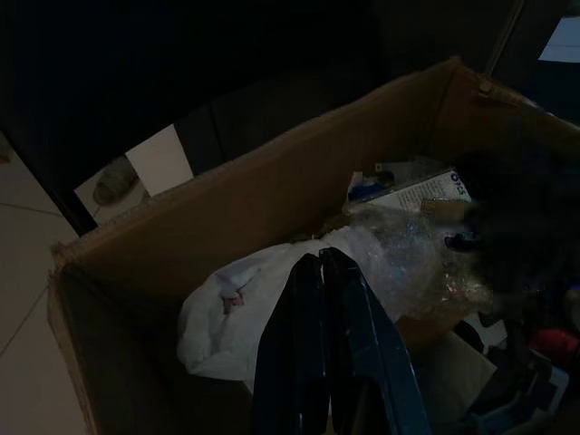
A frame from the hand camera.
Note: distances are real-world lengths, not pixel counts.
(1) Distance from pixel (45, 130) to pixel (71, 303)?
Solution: Best guess: 15.9 cm.
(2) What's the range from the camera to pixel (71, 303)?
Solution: Its depth is about 24.0 cm.
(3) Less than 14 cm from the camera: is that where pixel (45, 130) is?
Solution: no
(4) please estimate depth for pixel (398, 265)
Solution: I'd say 30.7 cm.
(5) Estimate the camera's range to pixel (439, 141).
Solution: Roughly 44.3 cm.
